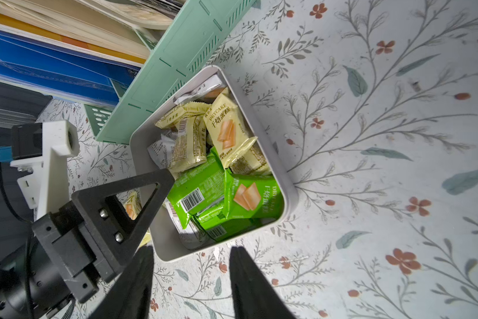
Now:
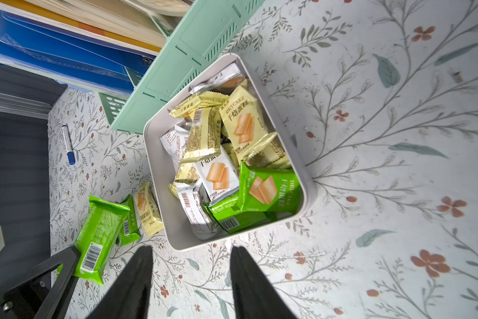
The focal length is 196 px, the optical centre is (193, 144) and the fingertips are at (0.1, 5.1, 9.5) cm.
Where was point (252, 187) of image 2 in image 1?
[237, 194]
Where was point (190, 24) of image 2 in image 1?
[173, 38]
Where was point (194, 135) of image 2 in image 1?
[180, 144]
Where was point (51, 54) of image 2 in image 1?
[34, 67]
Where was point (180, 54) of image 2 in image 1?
[164, 65]
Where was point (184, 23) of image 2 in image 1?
[167, 36]
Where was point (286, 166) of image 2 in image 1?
[268, 173]
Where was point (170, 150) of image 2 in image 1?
[157, 159]
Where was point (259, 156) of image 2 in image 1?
[243, 164]
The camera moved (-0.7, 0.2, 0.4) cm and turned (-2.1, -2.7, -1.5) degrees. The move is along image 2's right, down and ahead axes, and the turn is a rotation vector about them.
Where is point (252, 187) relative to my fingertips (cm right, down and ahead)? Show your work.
In image 1: (237, 194)
Lens distortion: small
Without the rotation = (237, 194) rotated by (2.1, 2.7, 1.5) degrees = (245, 188)
Disparity in x = 245 − 252 = -7 px, too small to triangulate
Depth ≈ 20.4 cm
Right of the camera ≈ 6.3 cm
Down from the camera ≈ 4.2 cm
From the fingertips = (right, down, depth) − fingertips = (6.3, 4.2, 20.4) − (0.1, 5.1, 9.5) = (6.2, -0.9, 10.9) cm
Between the fingers? no
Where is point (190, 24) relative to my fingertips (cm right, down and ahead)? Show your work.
In image 1: (173, 38)
Lens distortion: small
Without the rotation = (173, 38) rotated by (2.1, 2.7, 1.5) degrees = (185, 29)
Disparity in x = 185 − 190 = -5 px, too small to triangulate
Depth ≈ 25.1 cm
Right of the camera ≈ -0.4 cm
Down from the camera ≈ -14.3 cm
From the fingertips = (right, down, depth) − fingertips = (-0.4, -14.3, 25.1) − (0.1, 5.1, 9.5) = (-0.5, -19.4, 15.6) cm
Between the fingers? no
